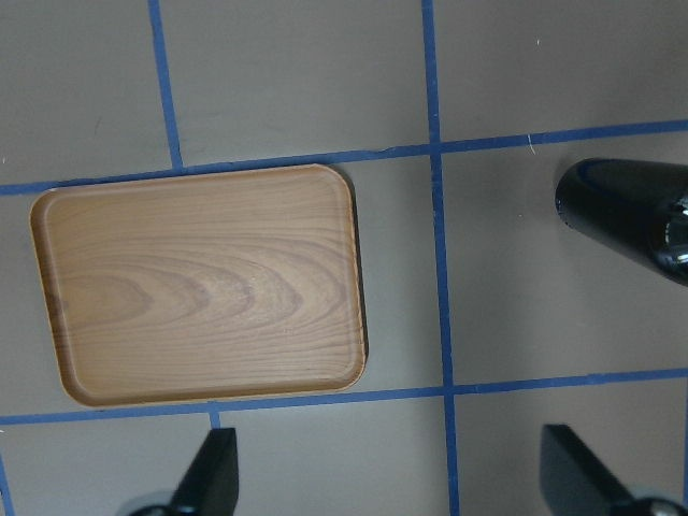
distance camera the tray seen at (199, 287)
In cm, please. Roughly is fine. Format: JSON
=> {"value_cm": 49}
Compared with the jaws, is the tray seen at (199, 287) on the left or the right? Format: JSON
=> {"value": "left"}
